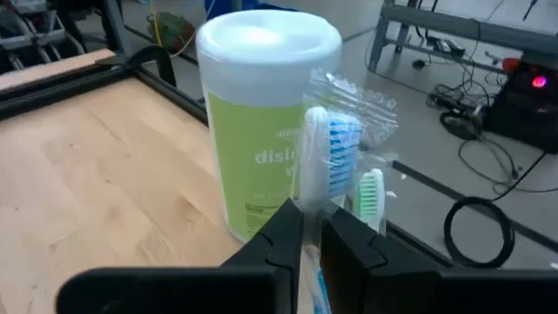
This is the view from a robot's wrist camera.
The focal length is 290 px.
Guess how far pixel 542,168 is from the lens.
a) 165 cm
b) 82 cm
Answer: a)
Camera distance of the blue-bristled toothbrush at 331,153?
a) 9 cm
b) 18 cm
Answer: a)
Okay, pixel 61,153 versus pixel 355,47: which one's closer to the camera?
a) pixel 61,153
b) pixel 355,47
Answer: a)
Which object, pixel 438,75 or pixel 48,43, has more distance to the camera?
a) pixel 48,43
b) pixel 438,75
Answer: b)
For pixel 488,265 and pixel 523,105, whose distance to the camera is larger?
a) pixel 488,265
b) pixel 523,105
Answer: b)
